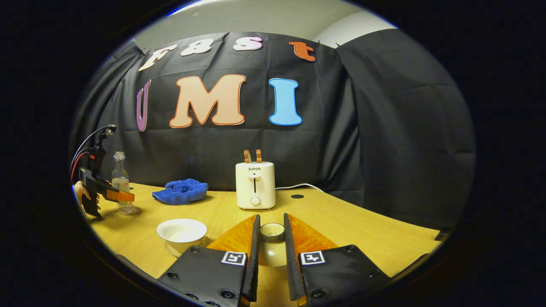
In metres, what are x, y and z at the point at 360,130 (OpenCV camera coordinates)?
(0.515, -0.178, 0.675)

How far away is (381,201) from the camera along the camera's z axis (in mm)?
521

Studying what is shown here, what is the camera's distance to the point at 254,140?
67.1cm

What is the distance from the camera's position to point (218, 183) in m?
0.67

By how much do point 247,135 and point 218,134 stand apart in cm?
14.6

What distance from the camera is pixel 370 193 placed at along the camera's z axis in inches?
23.51

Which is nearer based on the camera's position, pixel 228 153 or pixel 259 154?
pixel 259 154

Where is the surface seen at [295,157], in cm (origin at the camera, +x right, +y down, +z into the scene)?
(11.4, 0.4, 69.6)

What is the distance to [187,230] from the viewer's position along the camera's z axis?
171 mm

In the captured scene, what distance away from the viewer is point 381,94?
503 millimetres

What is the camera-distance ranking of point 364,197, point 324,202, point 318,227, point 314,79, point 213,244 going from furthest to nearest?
point 314,79 → point 364,197 → point 324,202 → point 318,227 → point 213,244

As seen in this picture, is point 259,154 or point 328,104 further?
point 328,104

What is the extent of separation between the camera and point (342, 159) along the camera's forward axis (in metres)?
0.69

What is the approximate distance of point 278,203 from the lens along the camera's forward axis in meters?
0.51

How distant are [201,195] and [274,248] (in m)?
0.52

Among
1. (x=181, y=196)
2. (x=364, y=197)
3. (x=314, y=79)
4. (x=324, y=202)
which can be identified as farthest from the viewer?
(x=314, y=79)

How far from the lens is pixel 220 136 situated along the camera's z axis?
2.061 feet

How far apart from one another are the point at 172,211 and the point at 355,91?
116.4 centimetres

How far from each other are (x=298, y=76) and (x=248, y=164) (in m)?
0.69

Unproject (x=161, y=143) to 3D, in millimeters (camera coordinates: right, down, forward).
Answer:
(-580, -79, 533)

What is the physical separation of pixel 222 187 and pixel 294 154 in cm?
42.8

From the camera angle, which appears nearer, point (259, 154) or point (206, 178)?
point (259, 154)

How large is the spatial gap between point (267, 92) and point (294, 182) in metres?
0.57
